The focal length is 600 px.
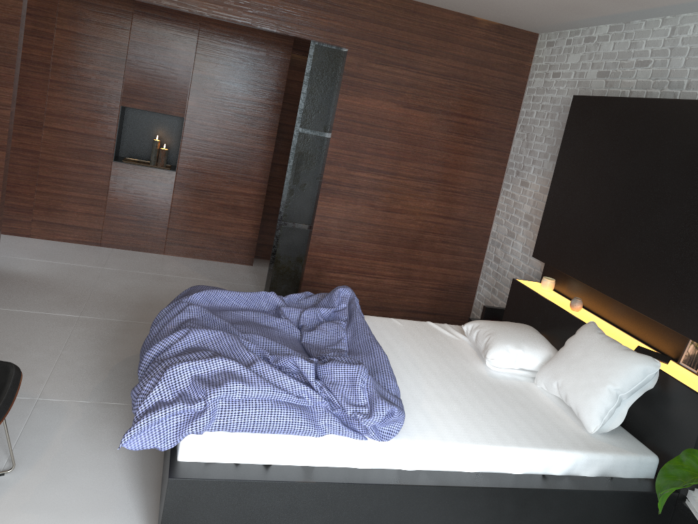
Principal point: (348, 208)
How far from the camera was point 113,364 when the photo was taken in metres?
3.40

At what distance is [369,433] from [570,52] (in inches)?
128

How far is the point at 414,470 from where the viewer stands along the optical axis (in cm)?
236

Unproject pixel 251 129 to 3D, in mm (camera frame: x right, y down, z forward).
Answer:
(-908, -731, 5631)

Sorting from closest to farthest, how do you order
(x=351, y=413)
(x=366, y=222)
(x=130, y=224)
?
(x=351, y=413) < (x=366, y=222) < (x=130, y=224)

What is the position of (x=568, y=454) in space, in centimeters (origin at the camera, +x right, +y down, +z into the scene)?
(93, 104, 255)

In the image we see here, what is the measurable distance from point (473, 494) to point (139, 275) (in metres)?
3.47

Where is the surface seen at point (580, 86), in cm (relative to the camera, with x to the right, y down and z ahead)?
(161, -84, 420)

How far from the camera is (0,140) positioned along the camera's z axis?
4024 millimetres

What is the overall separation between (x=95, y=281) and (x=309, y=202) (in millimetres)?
1749

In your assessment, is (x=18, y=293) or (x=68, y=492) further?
(x=18, y=293)

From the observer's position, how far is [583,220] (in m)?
3.66

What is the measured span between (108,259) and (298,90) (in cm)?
238

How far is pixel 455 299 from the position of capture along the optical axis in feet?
16.8

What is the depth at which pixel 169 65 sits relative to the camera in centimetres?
535

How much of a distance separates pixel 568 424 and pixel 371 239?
231cm

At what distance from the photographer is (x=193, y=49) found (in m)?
5.37

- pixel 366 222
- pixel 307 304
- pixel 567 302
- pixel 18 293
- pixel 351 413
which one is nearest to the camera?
pixel 351 413

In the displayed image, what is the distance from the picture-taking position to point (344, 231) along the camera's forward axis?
4.75 meters

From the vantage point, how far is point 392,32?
178 inches

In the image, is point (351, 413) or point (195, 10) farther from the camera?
point (195, 10)

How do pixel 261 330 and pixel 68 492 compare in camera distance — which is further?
pixel 261 330

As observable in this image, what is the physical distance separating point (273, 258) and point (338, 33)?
1.79m
